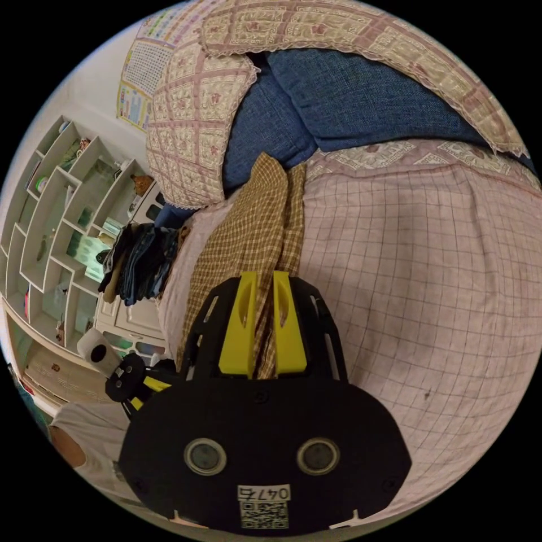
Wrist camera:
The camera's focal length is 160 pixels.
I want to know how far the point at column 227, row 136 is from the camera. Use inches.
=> 13.3 in
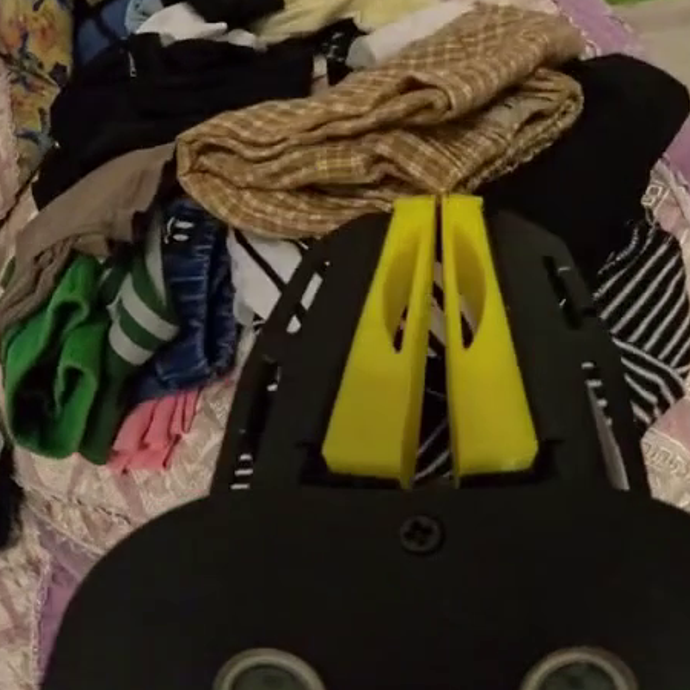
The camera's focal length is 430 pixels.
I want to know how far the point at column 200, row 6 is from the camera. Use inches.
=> 18.9 in
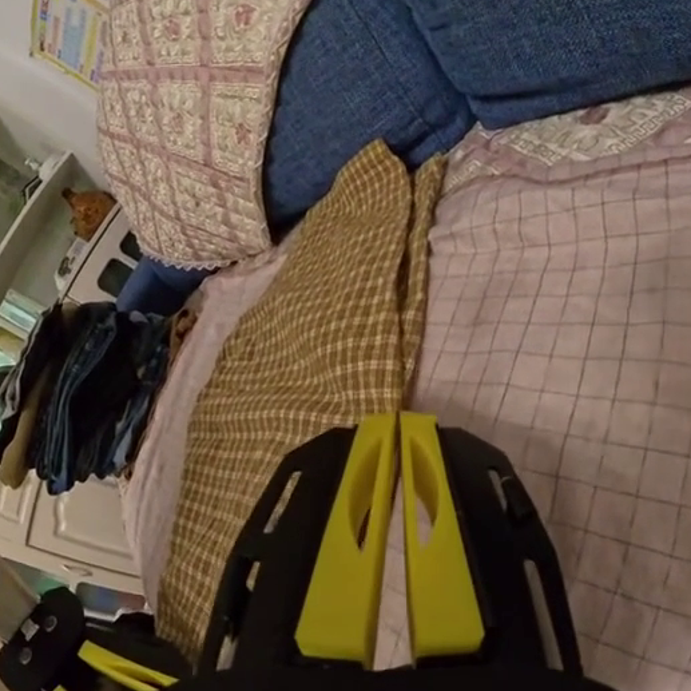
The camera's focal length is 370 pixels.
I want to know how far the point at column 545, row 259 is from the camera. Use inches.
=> 8.7 in
